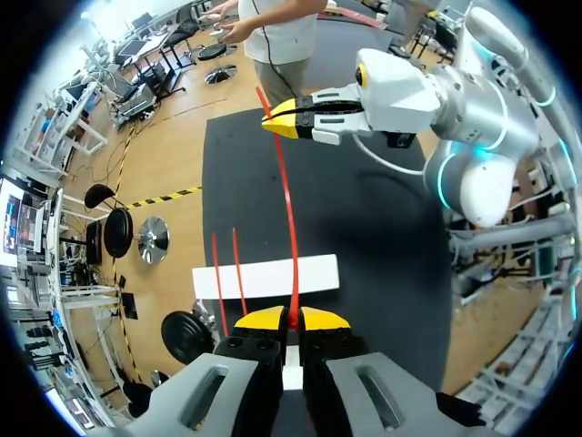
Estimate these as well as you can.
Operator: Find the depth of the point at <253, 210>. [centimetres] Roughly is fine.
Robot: 47 centimetres
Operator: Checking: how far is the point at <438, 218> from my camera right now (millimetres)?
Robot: 464 millimetres
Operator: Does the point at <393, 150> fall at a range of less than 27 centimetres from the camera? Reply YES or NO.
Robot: NO
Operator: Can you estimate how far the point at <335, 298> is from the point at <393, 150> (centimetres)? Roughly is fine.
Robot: 45 centimetres
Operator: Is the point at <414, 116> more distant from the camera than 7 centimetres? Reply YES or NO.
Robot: YES
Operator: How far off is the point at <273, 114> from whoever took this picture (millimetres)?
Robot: 208 millimetres
